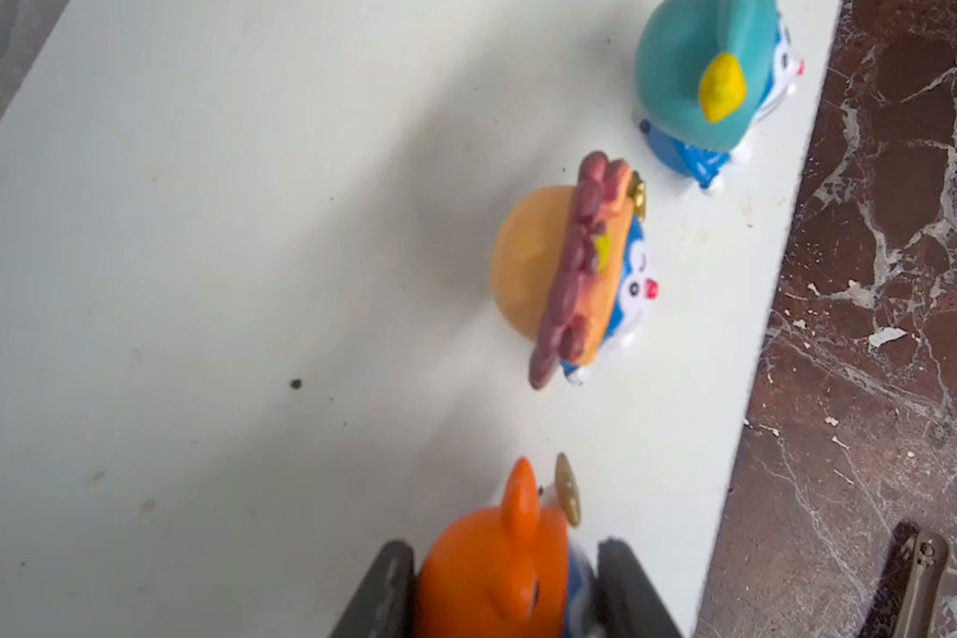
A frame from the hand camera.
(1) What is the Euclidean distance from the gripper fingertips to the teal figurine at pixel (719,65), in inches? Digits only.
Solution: 3.3
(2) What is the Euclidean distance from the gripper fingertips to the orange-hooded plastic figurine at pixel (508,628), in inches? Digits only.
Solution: 0.7
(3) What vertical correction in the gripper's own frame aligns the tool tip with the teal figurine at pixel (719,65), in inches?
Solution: 2.7 up
